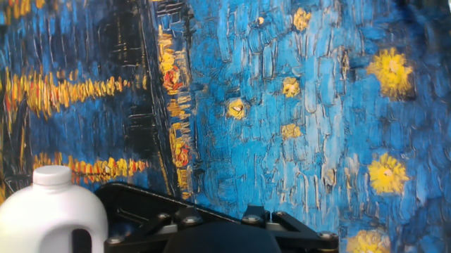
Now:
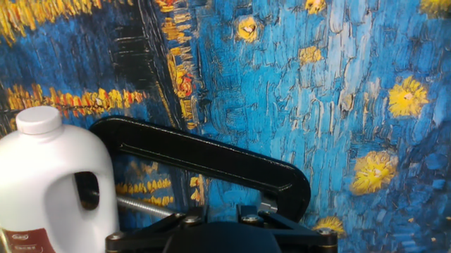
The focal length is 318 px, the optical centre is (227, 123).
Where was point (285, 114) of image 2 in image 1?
[273, 186]
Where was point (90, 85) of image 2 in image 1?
[102, 154]
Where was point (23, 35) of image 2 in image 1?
[58, 111]
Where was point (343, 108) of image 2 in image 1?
[327, 182]
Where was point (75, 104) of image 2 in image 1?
[87, 171]
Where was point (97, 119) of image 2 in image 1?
[102, 185]
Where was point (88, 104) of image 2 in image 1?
[98, 171]
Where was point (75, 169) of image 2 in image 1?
[72, 221]
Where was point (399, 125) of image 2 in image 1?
[385, 202]
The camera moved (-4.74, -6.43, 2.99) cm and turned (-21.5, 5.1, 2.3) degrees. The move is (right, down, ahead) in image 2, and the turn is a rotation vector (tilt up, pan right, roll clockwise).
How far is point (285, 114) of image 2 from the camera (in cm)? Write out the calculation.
Match in image 1: (273, 186)
Lens distortion: small
With the camera's turn undone = (273, 186) rotated by (21.5, -5.1, -2.3) degrees = (244, 64)
Shift in y = 64 − 114 = -50 px
Pixels from centre = 64 − 123 = -59 px
Depth = (focal length × move down − pixels from centre × move ahead) ÷ shift = (318 × (-6.43) − (-59) × 2.99) ÷ (-50) = (-2044.74 − (-176.41)) ÷ (-50) = -1868.33 ÷ (-50) = 37.4 cm
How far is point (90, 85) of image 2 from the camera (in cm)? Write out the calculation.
Match in image 1: (102, 154)
Lens distortion: small
With the camera's turn undone = (102, 154) rotated by (21.5, -5.1, -2.3) degrees = (62, 37)
Shift in y = 37 − 85 = -48 px
Pixels from centre = 37 − 123 = -86 px
Depth = (focal length × move down − pixels from centre × move ahead) ÷ shift = (318 × (-6.43) − (-86) × 2.99) ÷ (-48) = (-2044.74 − (-257.14)) ÷ (-48) = -1787.6 ÷ (-48) = 37.2 cm
